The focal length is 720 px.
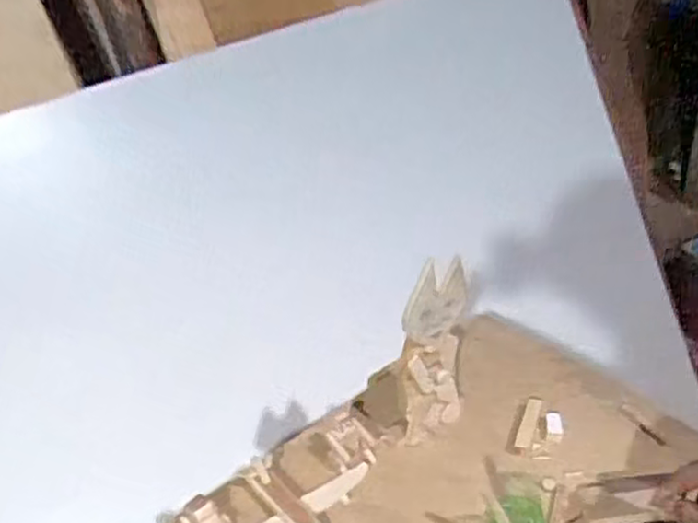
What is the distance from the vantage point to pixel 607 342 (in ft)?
5.579

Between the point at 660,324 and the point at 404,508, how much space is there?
115.2 cm

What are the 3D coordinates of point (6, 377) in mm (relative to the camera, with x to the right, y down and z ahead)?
(-532, 189, 1180)

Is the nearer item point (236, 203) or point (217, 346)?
point (236, 203)

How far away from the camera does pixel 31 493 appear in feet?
4.008

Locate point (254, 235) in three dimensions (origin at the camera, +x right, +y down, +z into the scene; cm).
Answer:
(-15.4, -3.8, 125.0)

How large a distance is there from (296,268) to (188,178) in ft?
0.846

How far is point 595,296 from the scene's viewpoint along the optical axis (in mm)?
1548

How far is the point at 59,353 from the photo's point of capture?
123.2 cm

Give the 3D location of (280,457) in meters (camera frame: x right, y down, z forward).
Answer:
(-0.079, 0.232, 0.841)

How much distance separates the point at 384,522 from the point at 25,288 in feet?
2.353

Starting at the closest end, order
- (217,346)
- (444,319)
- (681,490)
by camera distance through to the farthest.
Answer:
(681,490) → (444,319) → (217,346)

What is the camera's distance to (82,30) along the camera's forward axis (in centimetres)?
135.0

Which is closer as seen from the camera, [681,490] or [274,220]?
[681,490]

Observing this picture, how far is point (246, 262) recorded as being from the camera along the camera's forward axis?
50.38 inches

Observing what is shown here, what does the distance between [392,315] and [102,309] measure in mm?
547

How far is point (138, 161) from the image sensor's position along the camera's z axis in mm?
1160

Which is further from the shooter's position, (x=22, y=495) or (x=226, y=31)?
(x=226, y=31)

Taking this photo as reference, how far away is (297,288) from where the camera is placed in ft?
4.488

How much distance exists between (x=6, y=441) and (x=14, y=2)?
668 mm

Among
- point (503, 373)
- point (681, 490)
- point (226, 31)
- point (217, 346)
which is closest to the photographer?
point (681, 490)

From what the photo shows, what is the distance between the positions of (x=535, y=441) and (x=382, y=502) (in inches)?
7.40

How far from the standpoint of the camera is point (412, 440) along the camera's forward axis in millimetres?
814
